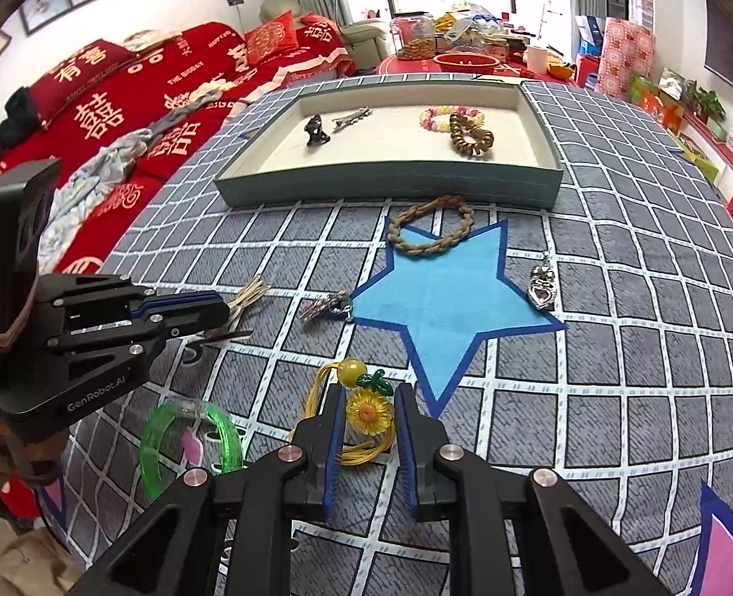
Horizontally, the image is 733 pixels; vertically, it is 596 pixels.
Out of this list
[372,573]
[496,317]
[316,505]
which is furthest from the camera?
[496,317]

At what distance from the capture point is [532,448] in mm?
116

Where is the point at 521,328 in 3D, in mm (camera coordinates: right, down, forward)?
(83, 16, 152)

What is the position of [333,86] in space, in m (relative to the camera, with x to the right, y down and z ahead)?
(-0.059, -0.381, 0.465)

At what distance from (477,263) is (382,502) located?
14.3 centimetres

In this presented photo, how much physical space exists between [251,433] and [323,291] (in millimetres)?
95

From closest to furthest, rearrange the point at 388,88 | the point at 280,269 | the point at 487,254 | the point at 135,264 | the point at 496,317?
the point at 496,317 → the point at 487,254 → the point at 280,269 → the point at 135,264 → the point at 388,88

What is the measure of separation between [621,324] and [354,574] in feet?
0.635

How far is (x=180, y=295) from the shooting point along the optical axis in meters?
0.165

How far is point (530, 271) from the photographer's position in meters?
0.171

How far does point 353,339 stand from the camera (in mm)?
169

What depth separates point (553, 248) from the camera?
17.6 centimetres

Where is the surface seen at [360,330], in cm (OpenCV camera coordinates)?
(-0.3, 1.8, 17.2)

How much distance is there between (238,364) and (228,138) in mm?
407

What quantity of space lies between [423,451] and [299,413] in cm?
9.3

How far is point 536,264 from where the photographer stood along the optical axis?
0.173m

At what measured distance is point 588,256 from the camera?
0.548ft

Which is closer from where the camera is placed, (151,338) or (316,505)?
(316,505)

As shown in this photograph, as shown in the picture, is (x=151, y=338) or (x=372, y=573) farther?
(x=151, y=338)

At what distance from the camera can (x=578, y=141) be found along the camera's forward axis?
24.8 centimetres

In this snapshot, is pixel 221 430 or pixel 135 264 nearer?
pixel 221 430

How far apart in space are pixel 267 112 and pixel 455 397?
0.529 metres

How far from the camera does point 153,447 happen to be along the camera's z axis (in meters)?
0.144
